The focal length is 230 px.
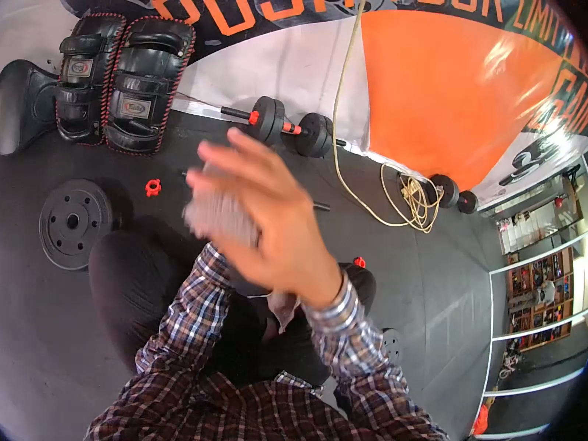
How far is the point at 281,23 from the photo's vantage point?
0.426 metres

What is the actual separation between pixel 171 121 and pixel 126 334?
65.1 cm

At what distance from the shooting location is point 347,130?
954mm

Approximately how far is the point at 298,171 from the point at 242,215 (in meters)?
0.777

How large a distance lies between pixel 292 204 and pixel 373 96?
2.580 ft

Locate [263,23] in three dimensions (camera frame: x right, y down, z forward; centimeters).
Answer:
(-6.7, -52.3, 42.5)

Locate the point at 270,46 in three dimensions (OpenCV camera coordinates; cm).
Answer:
(-5.5, -49.5, 50.1)

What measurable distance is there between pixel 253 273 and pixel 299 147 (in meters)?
0.737

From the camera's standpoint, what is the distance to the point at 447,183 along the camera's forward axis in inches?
52.86

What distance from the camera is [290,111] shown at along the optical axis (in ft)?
2.592

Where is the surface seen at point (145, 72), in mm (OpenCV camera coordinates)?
(-340, -349, 355)

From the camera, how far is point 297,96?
0.710 m

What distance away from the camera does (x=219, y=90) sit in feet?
2.093

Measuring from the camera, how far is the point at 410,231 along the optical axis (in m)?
1.148

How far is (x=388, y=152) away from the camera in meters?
1.187

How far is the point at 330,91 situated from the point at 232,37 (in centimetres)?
38.4

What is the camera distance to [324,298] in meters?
0.206
